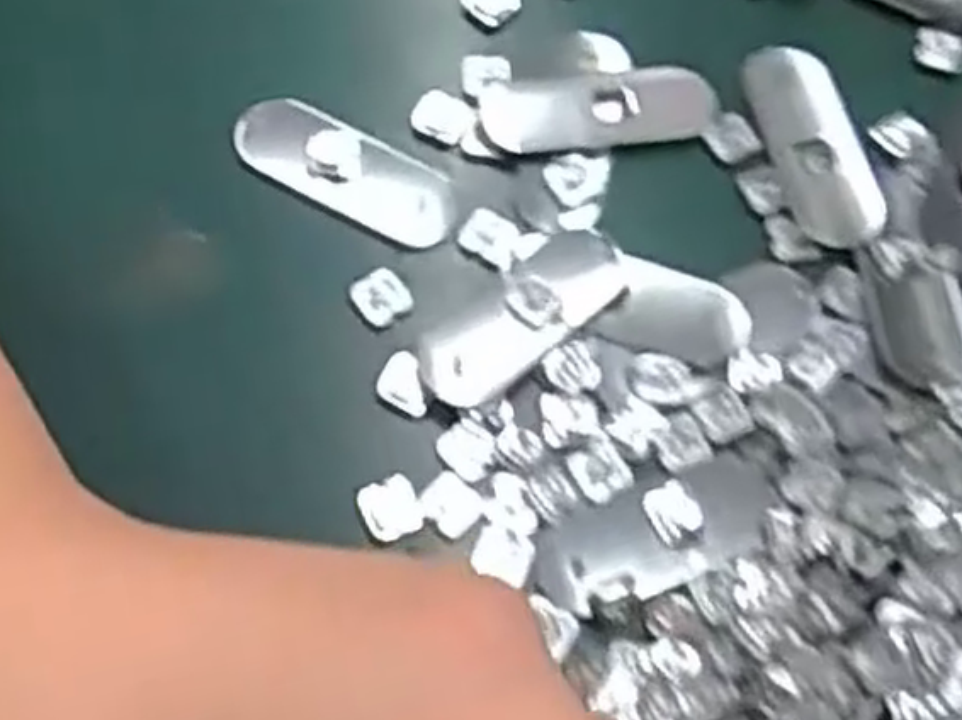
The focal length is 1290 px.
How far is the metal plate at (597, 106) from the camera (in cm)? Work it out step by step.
Opposite edges: (478, 125), (717, 101)
Real size ≈ 5.2 cm
Size in the image = √((717 − 478)² + (125 − 101)²) = 240 px
Depth = focal length × real size / size in the image = 1290 × 5.2 / 240 = 27.9 cm
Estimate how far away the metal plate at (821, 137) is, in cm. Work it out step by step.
Opposite edges: (774, 46), (856, 250)
Real size ≈ 4.7 cm
Size in the image = √((856 − 774)² + (250 − 46)²) = 220 px
Depth = focal length × real size / size in the image = 1290 × 4.7 / 220 = 27.6 cm
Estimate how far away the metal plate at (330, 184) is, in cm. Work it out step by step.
Opposite edges: (239, 118), (454, 225)
Real size ≈ 5.0 cm
Size in the image = √((454 − 239)² + (225 − 118)²) = 240 px
Depth = focal length × real size / size in the image = 1290 × 5.0 / 240 = 26.9 cm
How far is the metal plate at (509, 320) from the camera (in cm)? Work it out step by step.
Opposite edges: (427, 393), (614, 248)
Real size ≈ 4.7 cm
Size in the image = √((614 − 427)² + (393 − 248)²) = 237 px
Depth = focal length × real size / size in the image = 1290 × 4.7 / 237 = 25.6 cm
